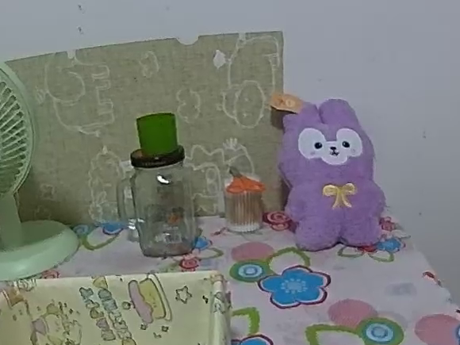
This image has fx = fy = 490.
Q1. Does the purple plush rabbit fall inside the left half of the frame?
[A] no
[B] yes
A1. [A] no

Q2. Is the purple plush rabbit neither right of the centre nor in the exact middle of the photo?
[A] no
[B] yes
A2. [A] no

